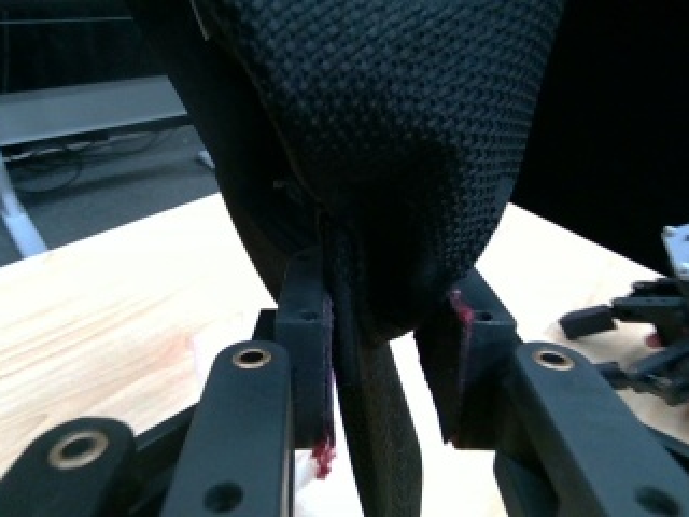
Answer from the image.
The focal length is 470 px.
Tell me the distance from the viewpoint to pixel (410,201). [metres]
Relative to the camera, pixel (410,201) sits at a depth of 0.073m.
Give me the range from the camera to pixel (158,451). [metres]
The camera is separated from pixel (158,451) by 0.063m.
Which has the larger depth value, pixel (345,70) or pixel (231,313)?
Checking pixel (345,70) against pixel (231,313), the farther from the camera turns out to be pixel (231,313).
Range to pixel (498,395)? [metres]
The depth of pixel (498,395) is 0.078m.
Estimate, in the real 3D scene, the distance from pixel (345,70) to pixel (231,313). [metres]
The straight-line distance between pixel (345,70) and pixel (231,313) is 0.348m.
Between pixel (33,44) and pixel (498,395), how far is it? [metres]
The actual distance between pixel (498,395) and pixel (33,44) is close to 1.728m.
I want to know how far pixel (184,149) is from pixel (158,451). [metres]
From pixel (184,149) to pixel (158,451) it is 2.041m.
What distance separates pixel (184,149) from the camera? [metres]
From the lens, pixel (184,149) is about 1.936m away.
